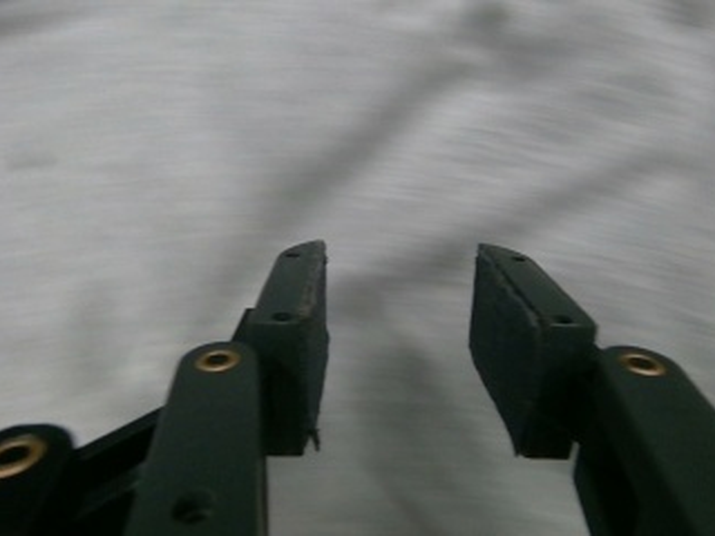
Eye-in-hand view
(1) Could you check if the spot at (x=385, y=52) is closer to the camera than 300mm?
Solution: yes
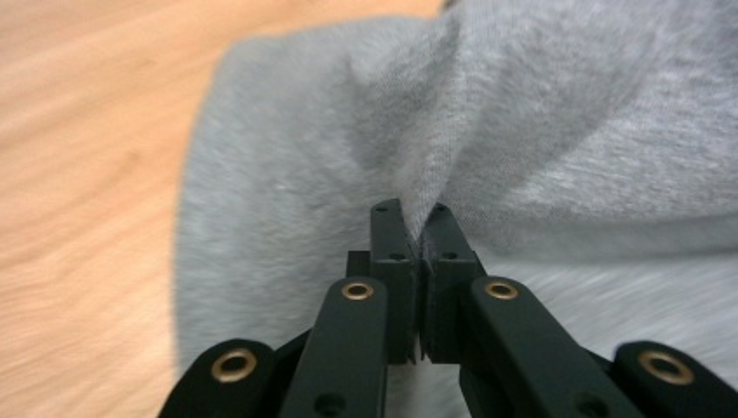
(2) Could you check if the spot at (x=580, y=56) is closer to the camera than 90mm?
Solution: no
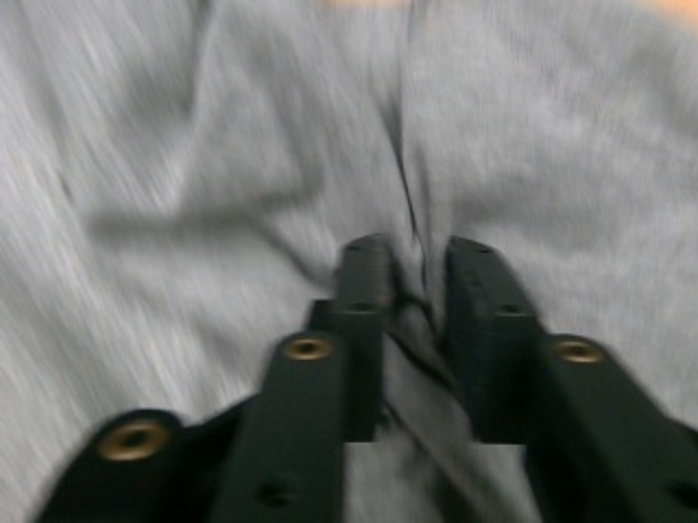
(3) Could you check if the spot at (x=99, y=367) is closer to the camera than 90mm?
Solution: no
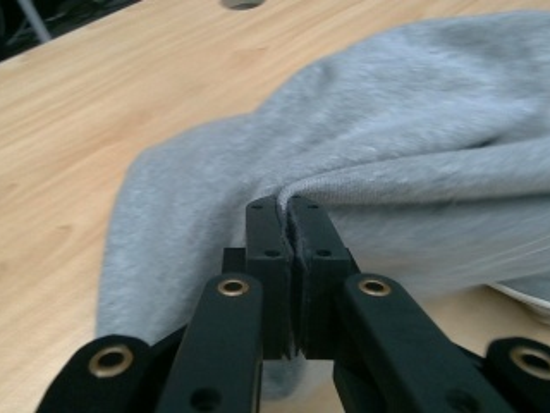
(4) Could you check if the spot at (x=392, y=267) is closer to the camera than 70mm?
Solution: no
